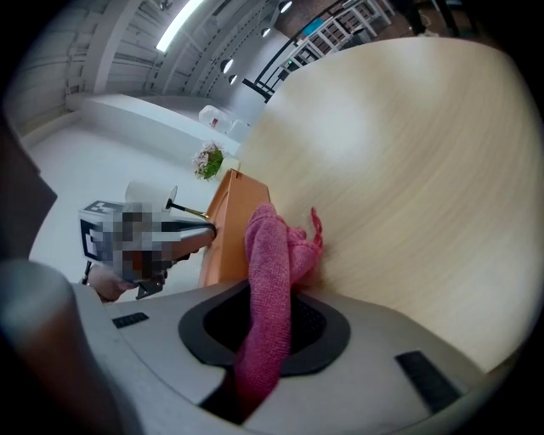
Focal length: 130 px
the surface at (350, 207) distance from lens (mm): 105
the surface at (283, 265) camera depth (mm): 83
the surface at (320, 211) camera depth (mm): 132
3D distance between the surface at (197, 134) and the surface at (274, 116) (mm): 1004
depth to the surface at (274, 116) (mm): 388
